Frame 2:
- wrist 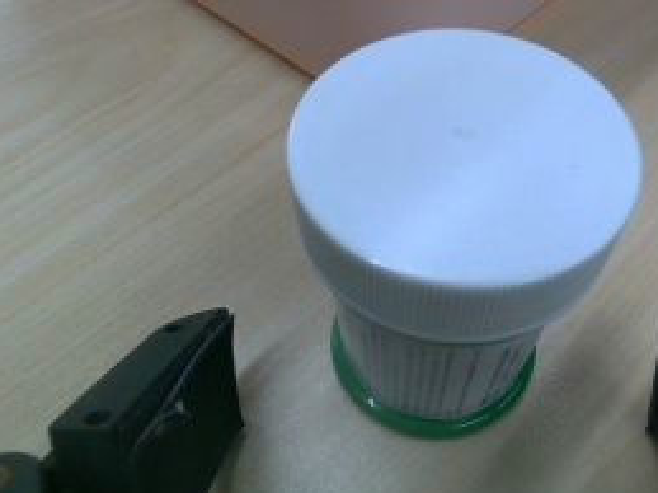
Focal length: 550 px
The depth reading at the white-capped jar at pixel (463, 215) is 57 millimetres.
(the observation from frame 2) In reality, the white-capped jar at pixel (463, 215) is 38 millimetres wide.
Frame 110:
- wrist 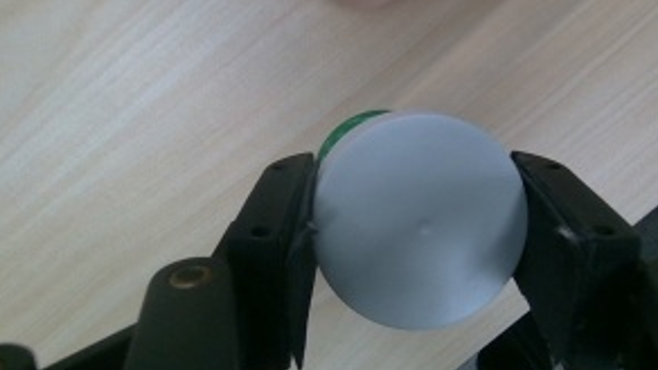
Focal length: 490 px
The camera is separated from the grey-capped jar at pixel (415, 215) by 90 millimetres.
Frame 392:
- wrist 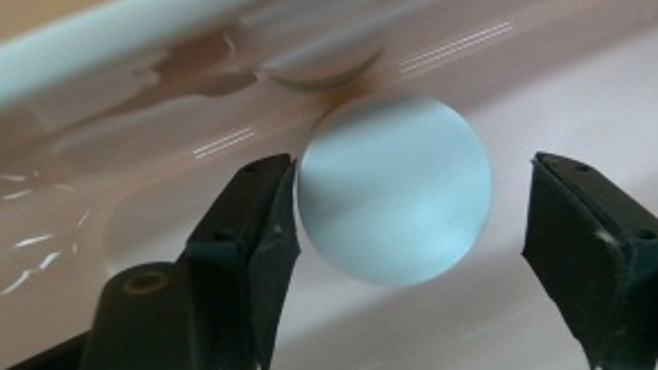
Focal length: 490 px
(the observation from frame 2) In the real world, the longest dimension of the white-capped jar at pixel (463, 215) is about 65 millimetres.
